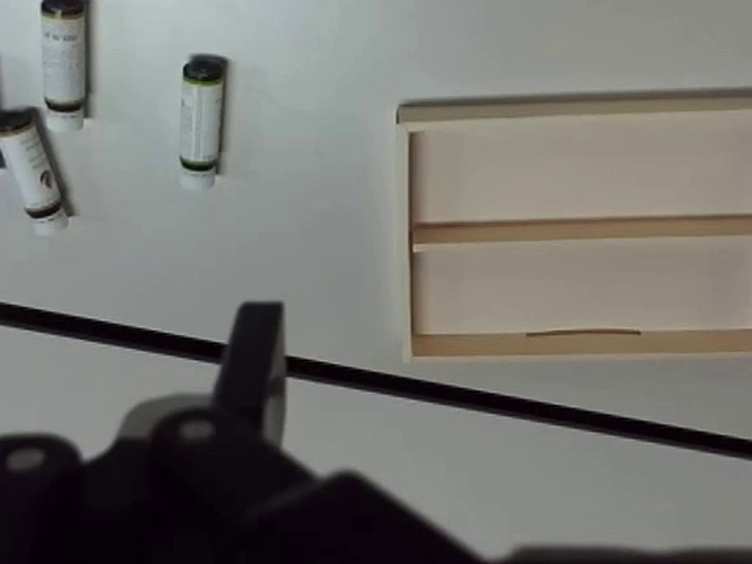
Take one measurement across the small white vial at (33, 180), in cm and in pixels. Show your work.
Actual size ≈ 8.5 cm
Edges: (10, 111), (52, 235)
Apparent size = √((52 - 10)² + (235 - 111)²) = 131 px
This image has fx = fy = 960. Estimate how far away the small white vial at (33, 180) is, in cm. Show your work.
Distance = focal length × actual size / apparent size = 960 × 8.5 / 131 = 62.3 cm
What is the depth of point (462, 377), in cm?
69.8
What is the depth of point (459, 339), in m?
0.67
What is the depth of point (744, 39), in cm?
57.0
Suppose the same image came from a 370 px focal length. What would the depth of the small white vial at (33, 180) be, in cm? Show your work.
Distance = focal length × actual size / apparent size = 370 × 8.5 / 131 = 24.0 cm
